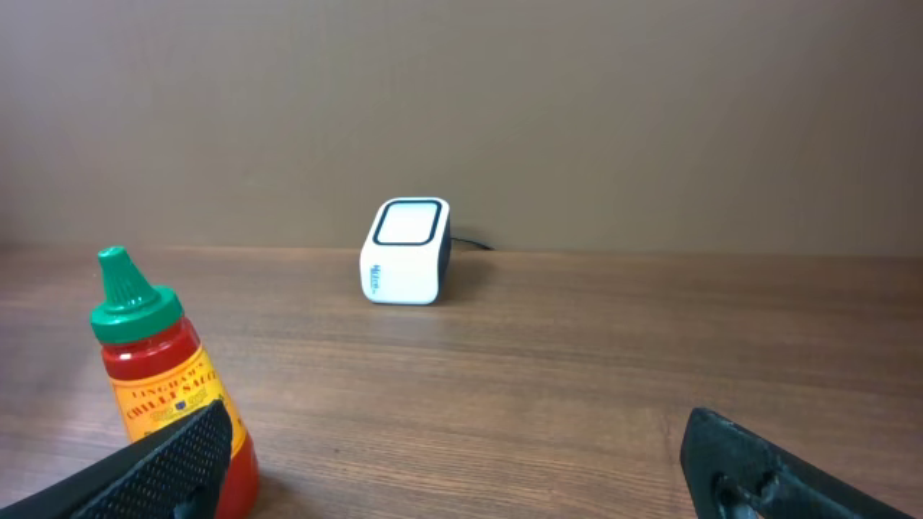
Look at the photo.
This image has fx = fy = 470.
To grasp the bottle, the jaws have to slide left.
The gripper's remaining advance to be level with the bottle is 119 millimeters.
